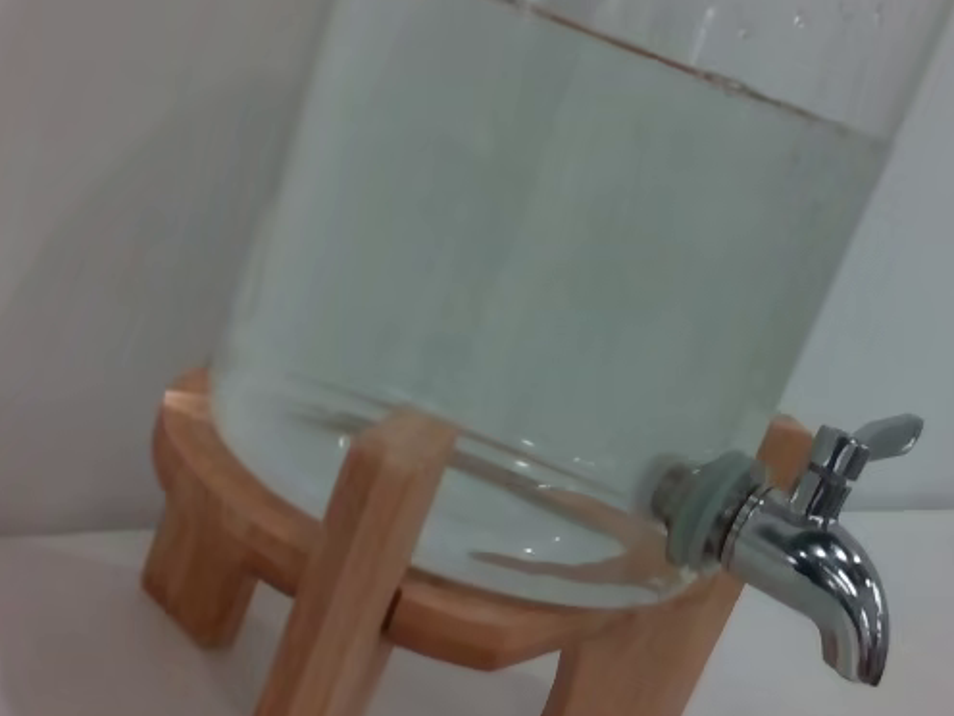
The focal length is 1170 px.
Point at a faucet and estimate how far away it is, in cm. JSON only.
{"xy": [772, 537], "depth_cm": 27.4}
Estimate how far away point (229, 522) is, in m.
0.258
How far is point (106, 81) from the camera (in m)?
0.363
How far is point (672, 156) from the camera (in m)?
0.254
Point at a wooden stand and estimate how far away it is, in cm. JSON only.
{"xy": [631, 668], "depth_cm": 36.3}
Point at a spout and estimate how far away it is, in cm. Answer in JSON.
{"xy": [806, 562], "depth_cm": 26.9}
